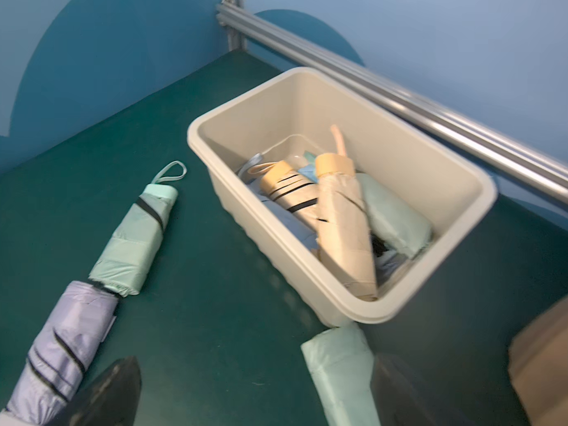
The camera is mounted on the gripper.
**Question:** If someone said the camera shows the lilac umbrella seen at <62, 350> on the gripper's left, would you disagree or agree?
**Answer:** agree

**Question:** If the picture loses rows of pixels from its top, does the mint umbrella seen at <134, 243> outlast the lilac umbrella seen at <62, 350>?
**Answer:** no

